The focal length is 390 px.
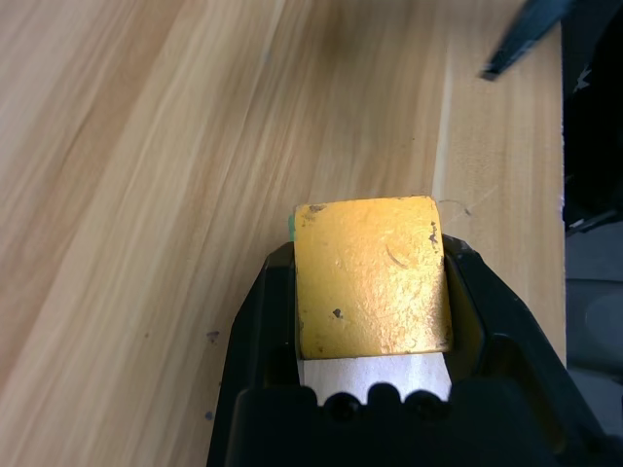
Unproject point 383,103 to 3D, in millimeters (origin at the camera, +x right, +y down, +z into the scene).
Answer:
(51, -95, 278)

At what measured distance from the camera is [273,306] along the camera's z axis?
3.79 inches

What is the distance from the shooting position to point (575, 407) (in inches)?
2.58

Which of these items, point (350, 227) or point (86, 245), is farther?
point (86, 245)

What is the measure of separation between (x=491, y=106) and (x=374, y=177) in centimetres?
10.9

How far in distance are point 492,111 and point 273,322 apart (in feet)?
0.860

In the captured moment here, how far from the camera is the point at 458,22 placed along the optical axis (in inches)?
12.01

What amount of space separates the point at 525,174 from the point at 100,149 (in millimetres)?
289

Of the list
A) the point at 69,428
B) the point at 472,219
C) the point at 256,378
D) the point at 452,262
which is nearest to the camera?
the point at 256,378

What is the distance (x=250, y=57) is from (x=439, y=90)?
0.142 metres

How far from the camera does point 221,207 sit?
24.8cm

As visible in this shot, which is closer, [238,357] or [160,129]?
[238,357]

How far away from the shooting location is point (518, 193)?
0.861 feet

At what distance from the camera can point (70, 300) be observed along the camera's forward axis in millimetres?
221

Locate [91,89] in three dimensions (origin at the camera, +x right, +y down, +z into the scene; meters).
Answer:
(-0.154, -0.102, 0.265)

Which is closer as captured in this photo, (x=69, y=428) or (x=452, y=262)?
(x=452, y=262)

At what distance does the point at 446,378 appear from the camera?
22.7 cm

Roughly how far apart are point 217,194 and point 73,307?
0.107m

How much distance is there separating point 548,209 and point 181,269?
9.62 inches

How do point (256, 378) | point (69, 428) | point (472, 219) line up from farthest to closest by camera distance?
1. point (472, 219)
2. point (69, 428)
3. point (256, 378)

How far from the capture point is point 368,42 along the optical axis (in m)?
0.294

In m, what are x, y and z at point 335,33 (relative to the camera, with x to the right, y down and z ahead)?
(0.017, -0.155, 0.295)

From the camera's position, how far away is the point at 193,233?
0.241 metres
